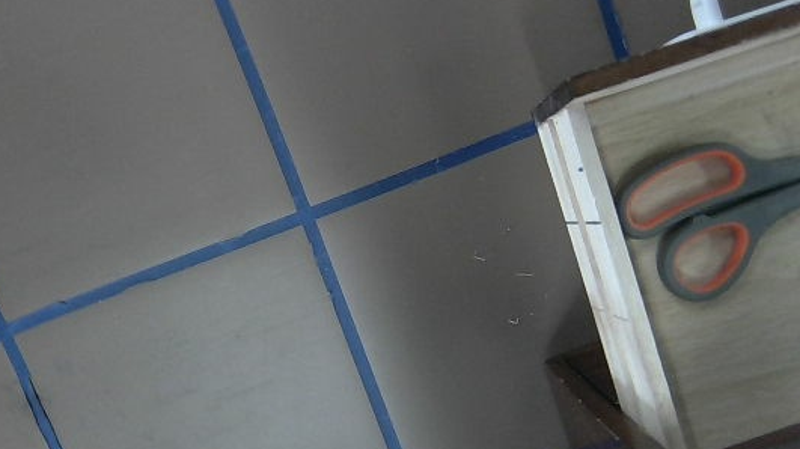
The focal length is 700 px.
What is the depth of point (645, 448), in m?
0.36
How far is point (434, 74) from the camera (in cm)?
48.9
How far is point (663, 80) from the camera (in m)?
0.35
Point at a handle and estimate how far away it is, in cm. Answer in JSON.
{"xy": [705, 3], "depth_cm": 36.0}
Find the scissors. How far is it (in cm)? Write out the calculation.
Location: (714, 196)
Opposite edges: (674, 154), (758, 238)
Span in the image = sqrt((758 - 674)**2 + (238 - 154)**2) = 119 px
Actual span ~ 6.3 cm
Distance = focal length * actual span / span in the image = 700 * 6.3 / 119 = 37.1 cm
